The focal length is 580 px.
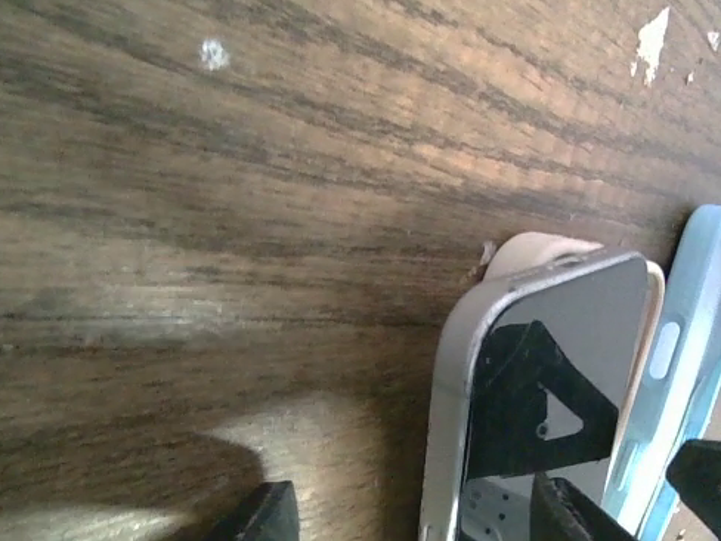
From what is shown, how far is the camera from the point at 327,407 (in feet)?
0.328

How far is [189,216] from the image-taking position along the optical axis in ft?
0.250

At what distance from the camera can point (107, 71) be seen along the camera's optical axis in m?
0.066

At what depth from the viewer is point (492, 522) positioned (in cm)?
10.4

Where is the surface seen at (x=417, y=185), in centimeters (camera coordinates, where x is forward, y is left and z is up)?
(10.2, -1.0, 1.5)

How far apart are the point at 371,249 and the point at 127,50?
4.6cm

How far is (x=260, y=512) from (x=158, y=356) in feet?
0.082

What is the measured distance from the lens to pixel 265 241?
84 mm

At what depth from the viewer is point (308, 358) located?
94 mm

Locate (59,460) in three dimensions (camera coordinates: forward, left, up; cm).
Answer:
(7.2, 3.7, -2.3)

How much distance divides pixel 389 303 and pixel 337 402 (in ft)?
0.065

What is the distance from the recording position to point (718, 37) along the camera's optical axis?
173 mm

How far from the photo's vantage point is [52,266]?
67 millimetres

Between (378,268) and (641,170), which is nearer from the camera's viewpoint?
(378,268)

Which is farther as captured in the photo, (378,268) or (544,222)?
(544,222)

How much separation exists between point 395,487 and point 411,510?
11mm

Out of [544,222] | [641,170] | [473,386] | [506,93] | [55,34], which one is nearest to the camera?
[55,34]
